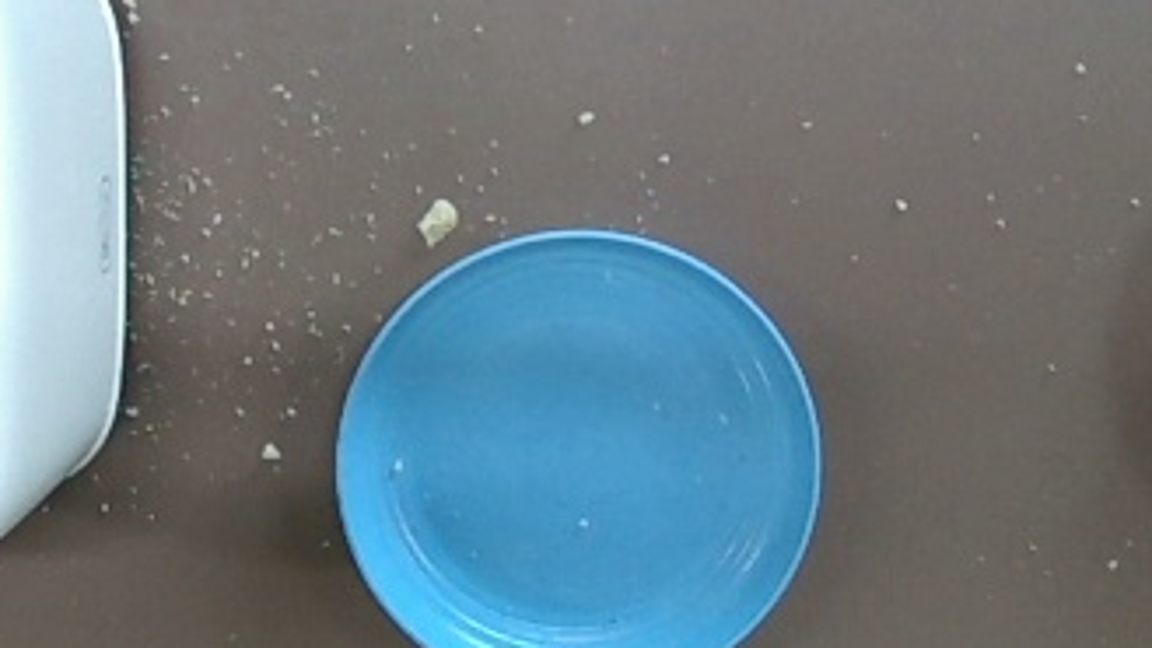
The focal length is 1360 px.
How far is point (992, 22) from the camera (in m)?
0.554
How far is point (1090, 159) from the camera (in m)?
0.557
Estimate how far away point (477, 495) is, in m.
0.574
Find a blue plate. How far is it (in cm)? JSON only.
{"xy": [583, 429], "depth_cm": 57.0}
